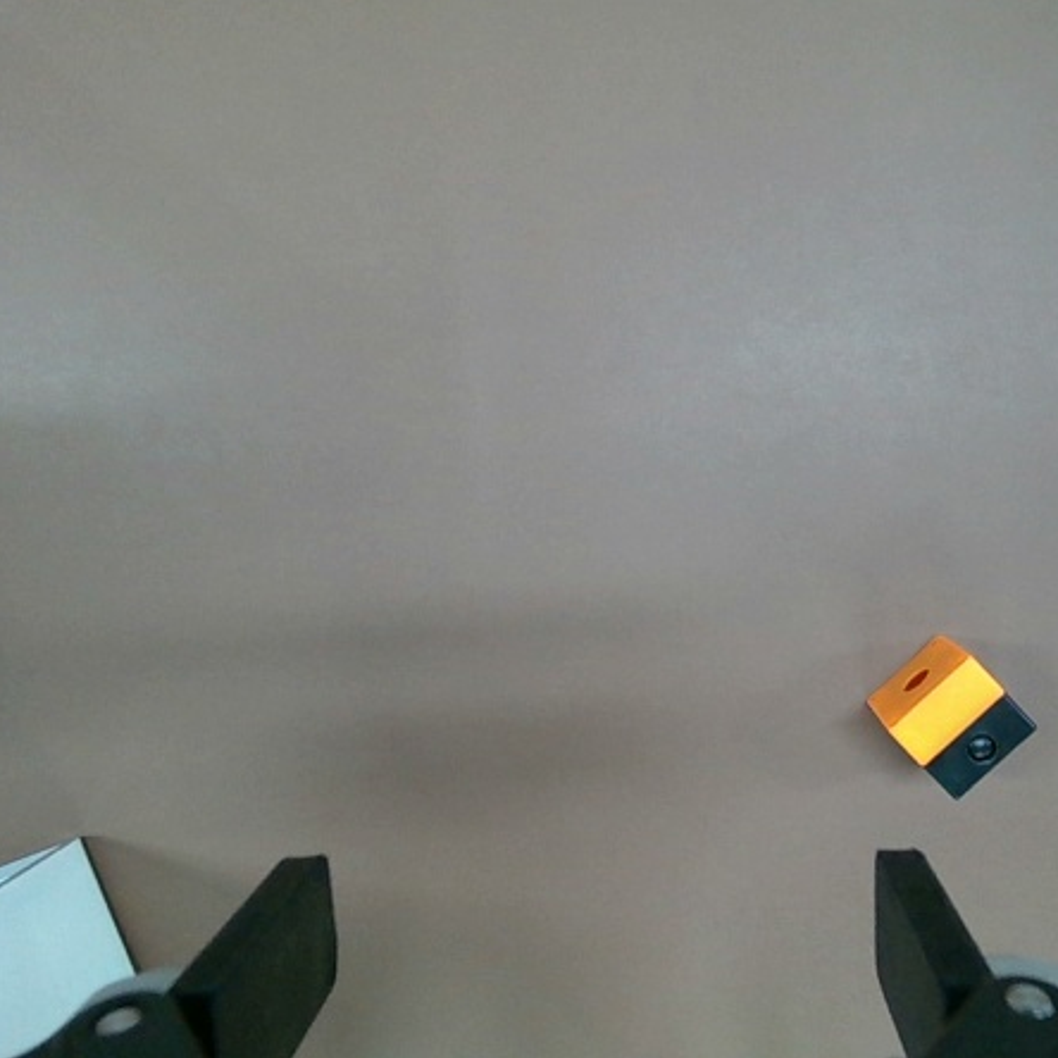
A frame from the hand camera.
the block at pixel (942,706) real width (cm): 8.9
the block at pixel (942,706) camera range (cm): 58.4
